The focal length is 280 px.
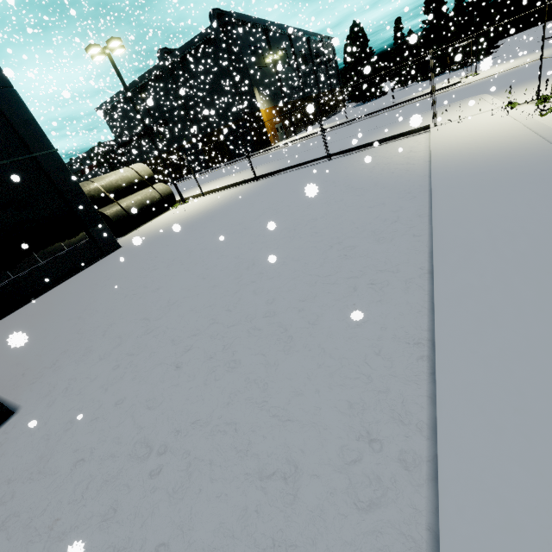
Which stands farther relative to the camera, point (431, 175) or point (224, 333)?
point (431, 175)

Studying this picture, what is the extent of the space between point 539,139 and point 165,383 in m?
10.3

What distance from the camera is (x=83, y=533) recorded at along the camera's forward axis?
8.91 feet

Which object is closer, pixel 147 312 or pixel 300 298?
pixel 300 298

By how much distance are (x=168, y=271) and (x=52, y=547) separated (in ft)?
22.0

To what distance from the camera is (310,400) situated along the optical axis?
3.09 metres

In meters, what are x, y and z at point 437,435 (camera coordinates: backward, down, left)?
(-2.26, 1.30, -1.32)

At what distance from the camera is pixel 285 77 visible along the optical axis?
155 ft

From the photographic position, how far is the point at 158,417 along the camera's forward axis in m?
3.65

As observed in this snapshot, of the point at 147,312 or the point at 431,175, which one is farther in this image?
the point at 431,175

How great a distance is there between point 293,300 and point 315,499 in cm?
298

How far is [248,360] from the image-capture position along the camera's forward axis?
3990 millimetres

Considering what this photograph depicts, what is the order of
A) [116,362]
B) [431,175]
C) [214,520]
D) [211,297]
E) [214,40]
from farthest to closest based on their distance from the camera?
[214,40] > [431,175] > [211,297] > [116,362] > [214,520]

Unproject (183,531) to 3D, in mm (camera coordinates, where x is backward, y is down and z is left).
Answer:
(-2430, 2251, 816)

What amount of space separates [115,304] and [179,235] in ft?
17.3

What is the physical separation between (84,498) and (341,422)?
9.63 feet

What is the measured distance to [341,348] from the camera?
11.8 feet

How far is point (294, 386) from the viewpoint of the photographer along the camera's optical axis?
131 inches

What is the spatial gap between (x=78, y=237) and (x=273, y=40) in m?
48.3

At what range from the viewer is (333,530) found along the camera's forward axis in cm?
210

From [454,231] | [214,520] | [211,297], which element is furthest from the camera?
[211,297]

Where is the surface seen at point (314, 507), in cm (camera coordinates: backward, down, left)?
(-225, 189, -31)

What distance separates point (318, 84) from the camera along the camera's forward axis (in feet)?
196
